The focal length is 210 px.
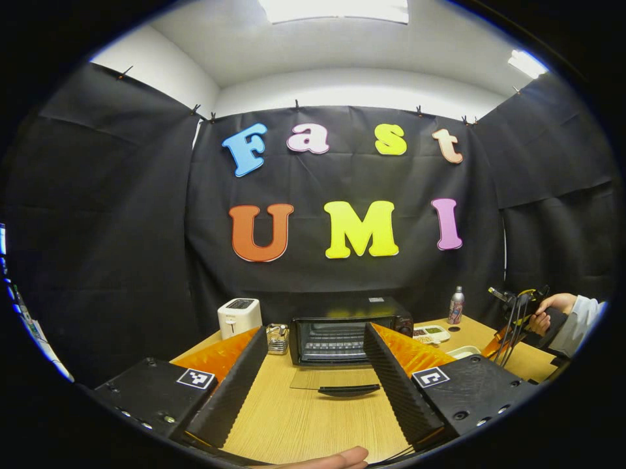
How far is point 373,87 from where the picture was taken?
3.688ft

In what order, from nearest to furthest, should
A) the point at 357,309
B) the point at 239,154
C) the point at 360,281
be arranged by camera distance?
the point at 357,309 < the point at 360,281 < the point at 239,154

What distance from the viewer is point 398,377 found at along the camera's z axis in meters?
0.069

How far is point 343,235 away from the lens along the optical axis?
899mm

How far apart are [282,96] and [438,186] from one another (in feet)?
3.921

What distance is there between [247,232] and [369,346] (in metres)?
0.867

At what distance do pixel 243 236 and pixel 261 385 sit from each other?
70.6 cm

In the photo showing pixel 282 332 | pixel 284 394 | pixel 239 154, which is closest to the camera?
pixel 284 394

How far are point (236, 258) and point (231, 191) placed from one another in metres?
0.375

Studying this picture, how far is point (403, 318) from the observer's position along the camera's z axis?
443mm

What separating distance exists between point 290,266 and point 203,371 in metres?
0.816

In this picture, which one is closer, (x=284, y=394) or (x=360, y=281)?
(x=284, y=394)

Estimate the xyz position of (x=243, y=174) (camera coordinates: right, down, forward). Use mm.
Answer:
(-349, -341, 970)

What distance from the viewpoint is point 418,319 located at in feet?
2.654

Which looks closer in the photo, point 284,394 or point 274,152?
point 284,394

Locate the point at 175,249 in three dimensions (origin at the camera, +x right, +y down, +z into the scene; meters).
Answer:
(-0.619, 0.074, 0.791)

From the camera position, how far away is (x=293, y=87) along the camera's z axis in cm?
115.6

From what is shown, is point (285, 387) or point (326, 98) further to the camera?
point (326, 98)

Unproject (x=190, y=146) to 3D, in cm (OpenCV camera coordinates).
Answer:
(-65.3, -53.4, 88.0)

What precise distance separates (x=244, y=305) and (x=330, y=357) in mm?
350

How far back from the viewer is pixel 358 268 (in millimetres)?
860

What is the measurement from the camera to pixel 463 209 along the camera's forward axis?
0.843m

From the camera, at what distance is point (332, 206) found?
0.931 metres
